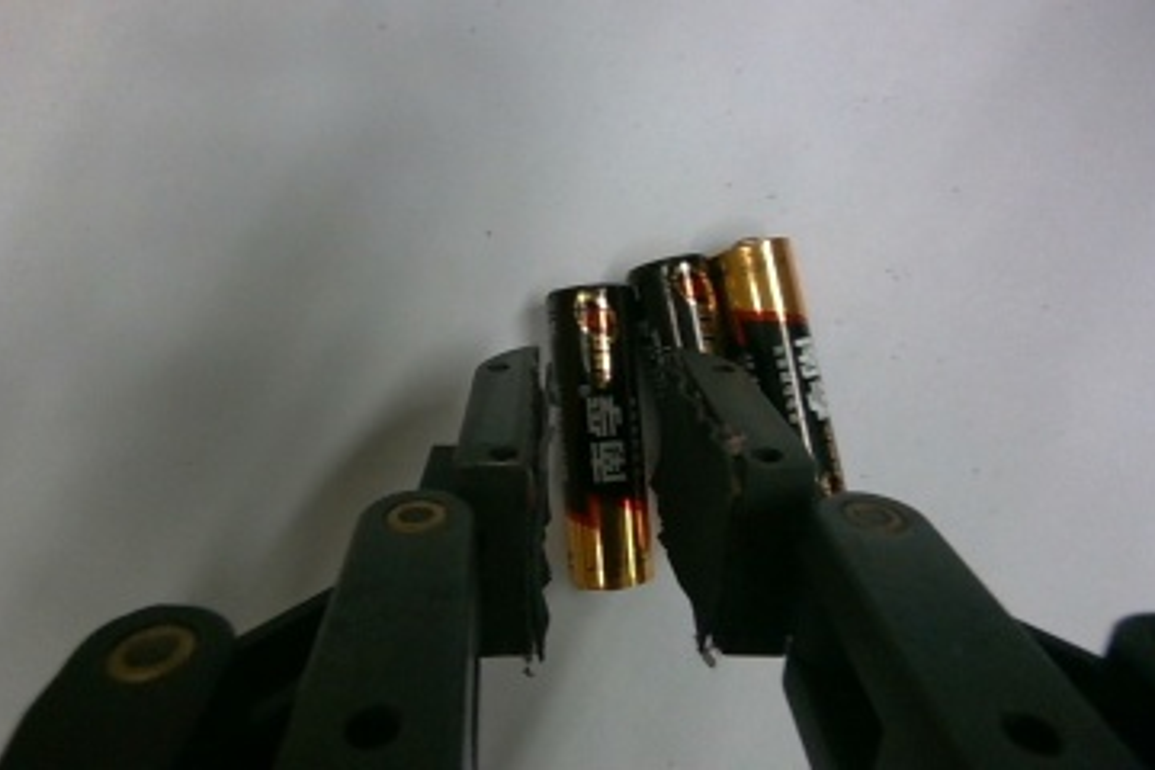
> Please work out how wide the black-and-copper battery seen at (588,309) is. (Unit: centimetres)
1.2 cm
